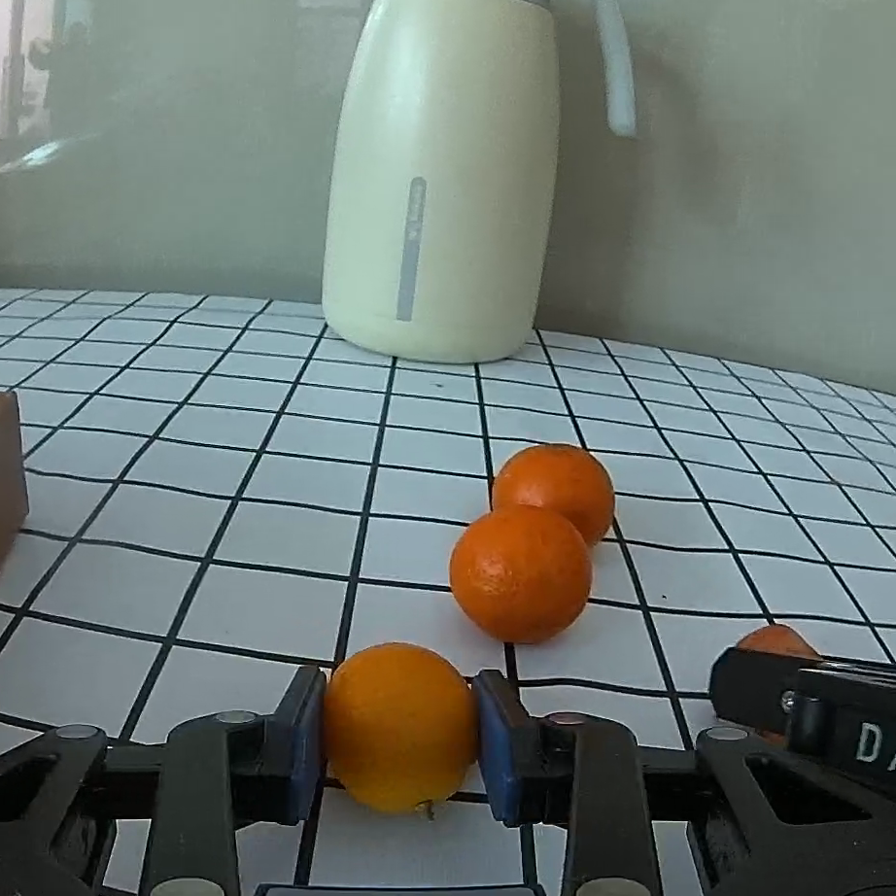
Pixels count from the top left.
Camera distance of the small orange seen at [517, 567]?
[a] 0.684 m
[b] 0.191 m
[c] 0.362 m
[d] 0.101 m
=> [b] 0.191 m
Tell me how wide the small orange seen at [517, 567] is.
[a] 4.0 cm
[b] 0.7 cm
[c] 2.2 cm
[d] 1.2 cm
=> [a] 4.0 cm
